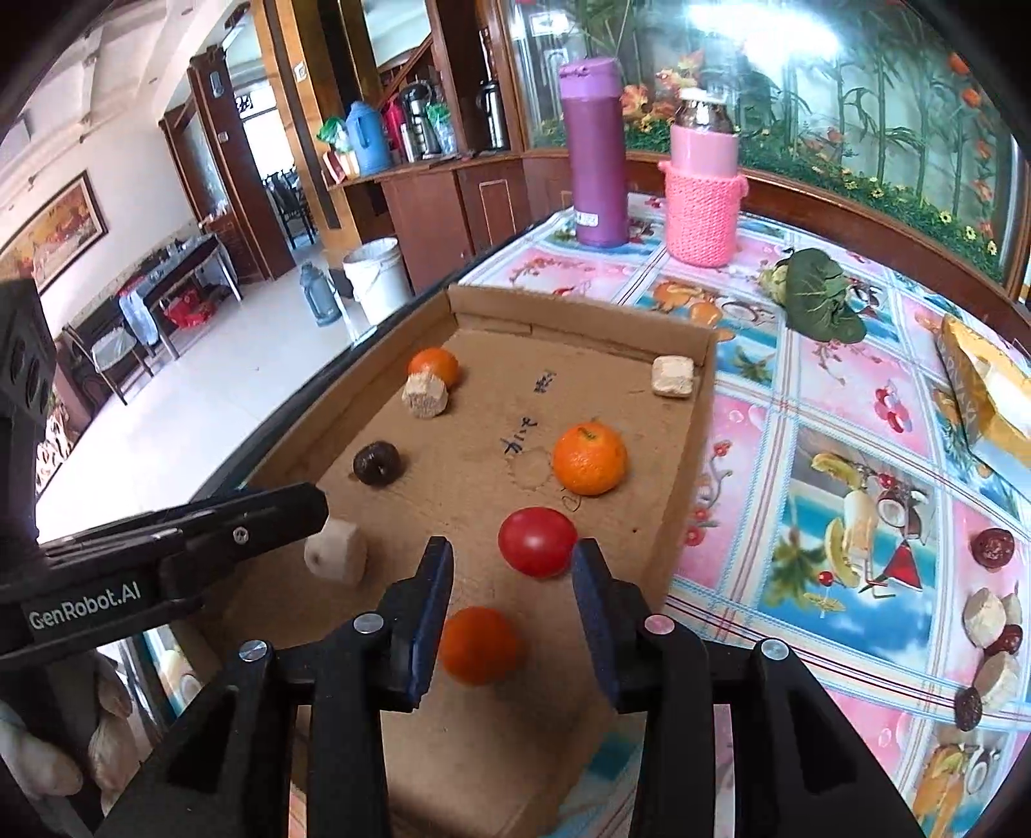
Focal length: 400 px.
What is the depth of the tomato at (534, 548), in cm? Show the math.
Physical size ≈ 3.0 cm
Endpoints: (526, 576), (546, 507)
Size in pixels = √((546 − 526)² + (576 − 507)²) = 72 px
Distance from the camera = focal length × physical size / size in pixels = 400 × 3.0 / 72 = 16.7 cm
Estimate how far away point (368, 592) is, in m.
0.17
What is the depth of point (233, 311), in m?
2.66
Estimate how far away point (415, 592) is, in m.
0.09
